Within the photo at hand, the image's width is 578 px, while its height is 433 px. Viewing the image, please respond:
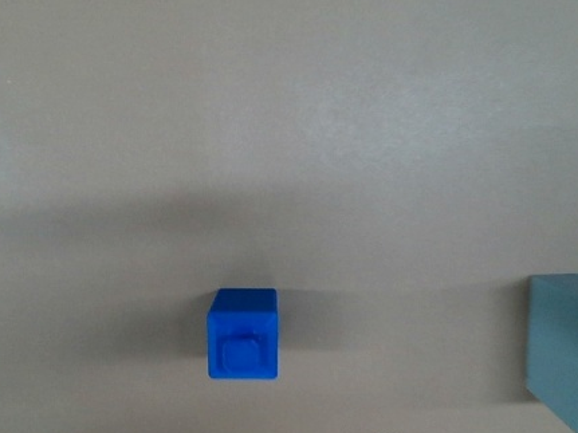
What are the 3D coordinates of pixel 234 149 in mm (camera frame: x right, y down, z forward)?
(-41, -49, 383)

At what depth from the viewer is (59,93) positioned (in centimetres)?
37.8

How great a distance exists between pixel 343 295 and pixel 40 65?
0.28 metres

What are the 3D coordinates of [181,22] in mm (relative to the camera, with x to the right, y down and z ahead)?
(-77, -138, 374)

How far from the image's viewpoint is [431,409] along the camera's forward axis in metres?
0.41

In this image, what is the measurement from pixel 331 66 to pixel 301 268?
0.15 metres

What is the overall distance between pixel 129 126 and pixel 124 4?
8.5 cm

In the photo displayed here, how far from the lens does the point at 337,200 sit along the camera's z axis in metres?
0.39

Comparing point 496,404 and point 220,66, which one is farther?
point 496,404

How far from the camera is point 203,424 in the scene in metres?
0.41

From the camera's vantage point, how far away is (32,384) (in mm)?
401

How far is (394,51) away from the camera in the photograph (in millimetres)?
377

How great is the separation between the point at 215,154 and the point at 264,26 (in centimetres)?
9.7

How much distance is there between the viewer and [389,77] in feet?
1.24

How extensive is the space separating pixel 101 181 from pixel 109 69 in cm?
8.2

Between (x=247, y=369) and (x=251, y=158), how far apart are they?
6.00 inches

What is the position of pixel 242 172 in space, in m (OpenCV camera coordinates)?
(-0.035, -0.032, 0.385)

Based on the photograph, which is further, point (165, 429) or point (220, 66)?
point (165, 429)

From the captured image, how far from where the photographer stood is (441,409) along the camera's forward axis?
1.330ft

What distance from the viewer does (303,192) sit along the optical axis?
0.39m
